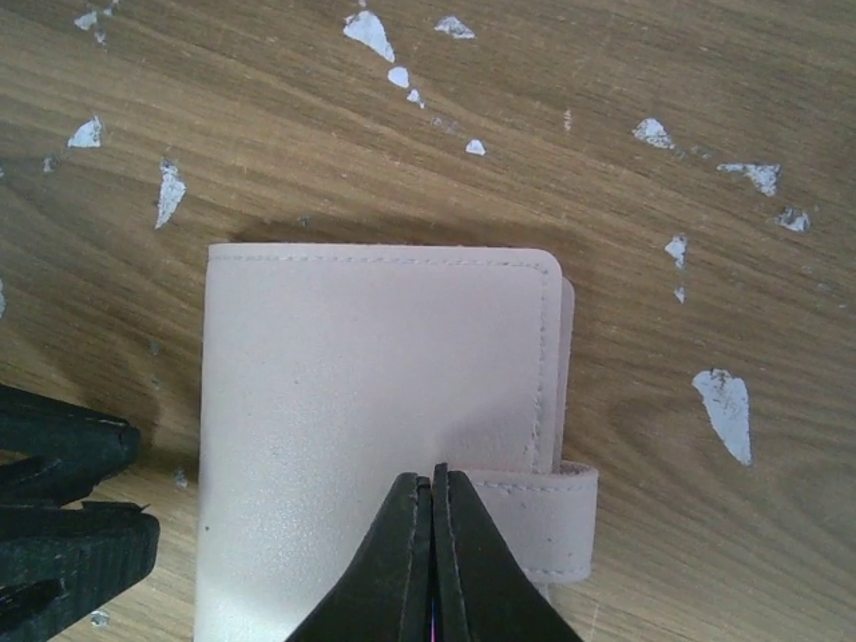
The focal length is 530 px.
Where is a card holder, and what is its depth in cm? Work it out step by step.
Location: (364, 364)
Edges: (200, 441), (560, 449)
Apparent size = √((560 − 200)² + (449 − 441)²) = 360 px
Real size ≈ 7.6 cm
Depth = focal length × real size / apparent size = 530 × 7.6 / 360 = 11.2 cm
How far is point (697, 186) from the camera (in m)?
0.11
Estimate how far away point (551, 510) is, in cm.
10.2
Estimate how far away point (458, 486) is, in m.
0.09
